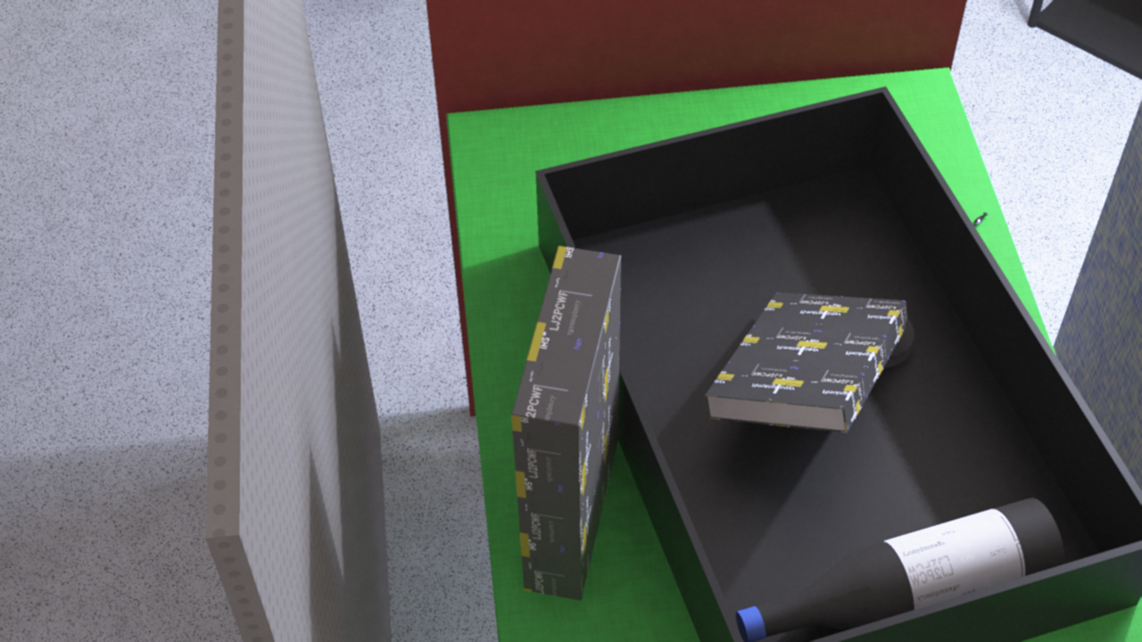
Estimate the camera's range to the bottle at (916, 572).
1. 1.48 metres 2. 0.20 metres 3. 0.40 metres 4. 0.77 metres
1.
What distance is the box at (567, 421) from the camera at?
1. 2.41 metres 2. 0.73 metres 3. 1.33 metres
3.
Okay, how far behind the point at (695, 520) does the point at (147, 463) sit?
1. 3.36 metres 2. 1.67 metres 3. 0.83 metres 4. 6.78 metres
3.
